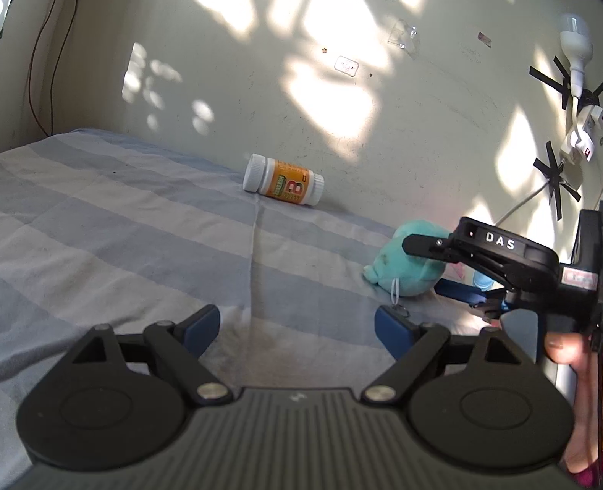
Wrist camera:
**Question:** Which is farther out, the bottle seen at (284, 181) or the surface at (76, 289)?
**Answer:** The bottle seen at (284, 181).

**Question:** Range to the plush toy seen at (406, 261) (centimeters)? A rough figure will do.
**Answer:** 25 centimeters.

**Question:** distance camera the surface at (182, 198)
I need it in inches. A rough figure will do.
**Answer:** 12 inches.

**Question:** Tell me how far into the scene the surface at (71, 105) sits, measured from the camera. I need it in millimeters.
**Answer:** 367 millimeters.

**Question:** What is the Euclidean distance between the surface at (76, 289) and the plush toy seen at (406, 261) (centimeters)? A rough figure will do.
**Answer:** 26 centimeters.

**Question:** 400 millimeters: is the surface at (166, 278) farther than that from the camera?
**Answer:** Nope.

